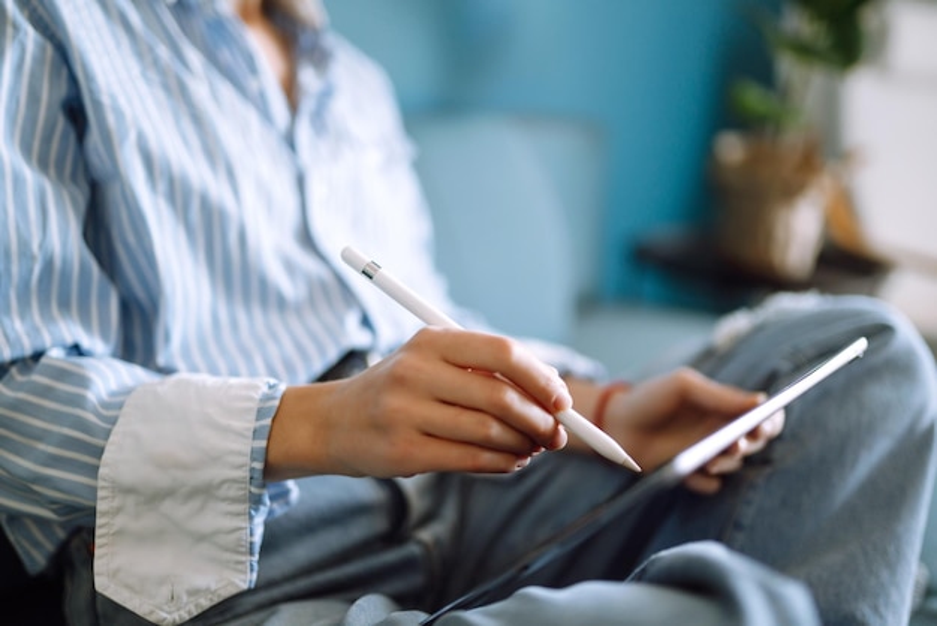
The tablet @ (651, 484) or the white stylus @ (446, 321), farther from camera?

The white stylus

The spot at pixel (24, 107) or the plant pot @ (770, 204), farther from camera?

The plant pot @ (770, 204)

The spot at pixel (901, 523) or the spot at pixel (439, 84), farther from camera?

The spot at pixel (439, 84)

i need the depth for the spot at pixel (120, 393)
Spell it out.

Twenty-seven inches

